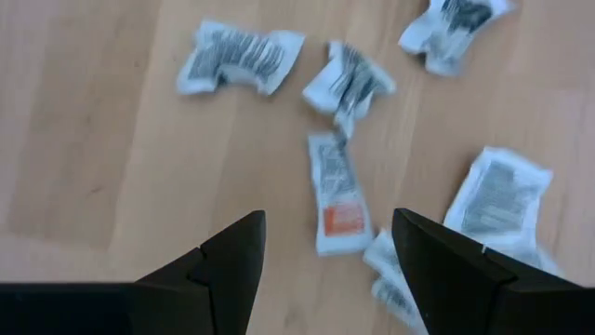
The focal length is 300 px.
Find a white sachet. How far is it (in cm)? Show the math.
Position in the image: (238, 57)
Edges: (189, 56), (290, 69)
Span in pixels = √((290 − 189)² + (69 − 56)²) = 102 px
Actual span ≈ 4.7 cm
Depth = focal length × actual span / span in pixels = 300 × 4.7 / 102 = 13.8 cm
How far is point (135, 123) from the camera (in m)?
0.146
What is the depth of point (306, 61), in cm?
15.4
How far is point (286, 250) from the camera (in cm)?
15.3
